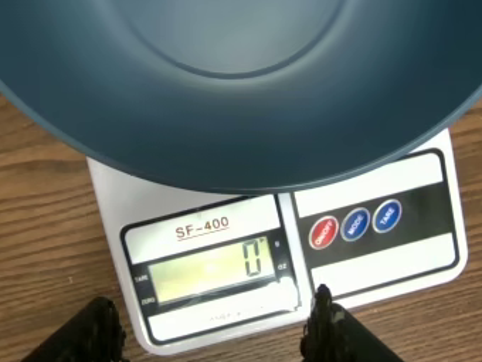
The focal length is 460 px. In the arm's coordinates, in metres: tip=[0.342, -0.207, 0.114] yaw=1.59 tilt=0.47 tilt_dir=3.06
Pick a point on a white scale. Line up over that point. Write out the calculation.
White scale: at (226, 257)
Spot straight below the gripper: (209, 243)
Offset right in the image ≈ 0.007 m
Offset up in the image ≈ -0.006 m
Image right, in the arm's axes = (cos(yaw), sin(yaw)) = (cos(1.59), sin(1.59)) = (-0.019, 1.000)
Image up, in the arm's axes = (-sin(yaw), cos(yaw)) = (-1.000, -0.019)
Move = offset right × image right + offset up × image up = 0.007 × (-0.019, 1.000) + (-0.006) × (-1.000, -0.019) = (0.006, 0.007) m
New position = tip + move = (0.342, -0.207) + (0.006, 0.007) = (0.348, -0.200) m
Length of the move = √(0.006² + 0.007²) = 0.009 m
Lined up already (within 0.02 m)? 0.009 < 0.02, so yes
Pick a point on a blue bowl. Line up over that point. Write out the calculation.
Blue bowl: at (244, 44)
Spot straight below the gripper: (209, 243)
Offset right in the image ≈ 0.013 m
Offset up in the image ≈ 0.081 m
Image right, in the arm's axes = (cos(yaw), sin(yaw)) = (cos(1.59), sin(1.59)) = (-0.019, 1.000)
Image up, in the arm's axes = (-sin(yaw), cos(yaw)) = (-1.000, -0.019)
Move = offset right × image right + offset up × image up = 0.013 × (-0.019, 1.000) + 0.081 × (-1.000, -0.019) = (-0.081, 0.011) m
New position = tip + move = (0.342, -0.207) + (-0.081, 0.011) = (0.261, -0.196) m
Length of the move = √((-0.081)² + 0.011²) = 0.082 m
Lined up already (within 0.02 m)? 0.082 ≥ 0.02, so no
